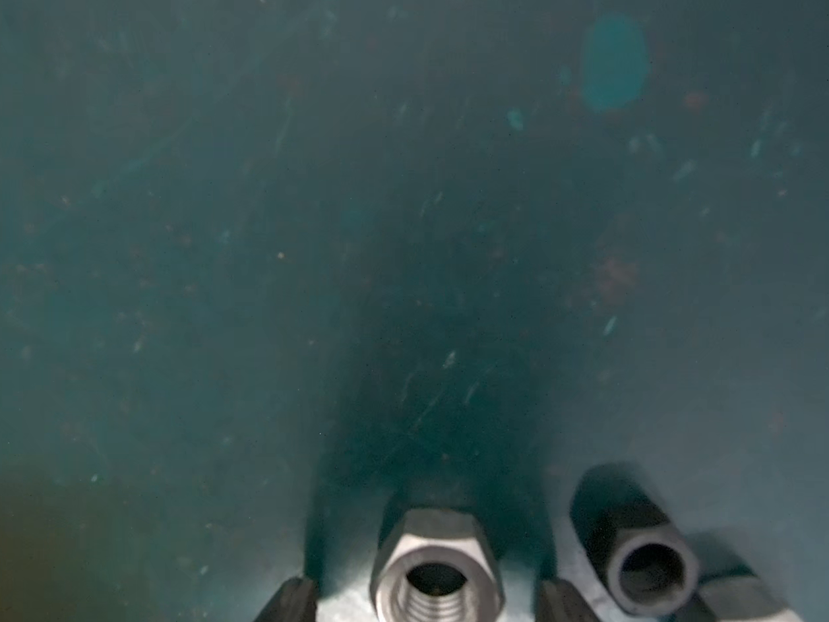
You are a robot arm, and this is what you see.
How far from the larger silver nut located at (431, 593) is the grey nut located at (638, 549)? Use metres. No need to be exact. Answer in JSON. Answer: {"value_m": 0.04}
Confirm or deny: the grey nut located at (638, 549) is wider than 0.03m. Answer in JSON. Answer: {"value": false}
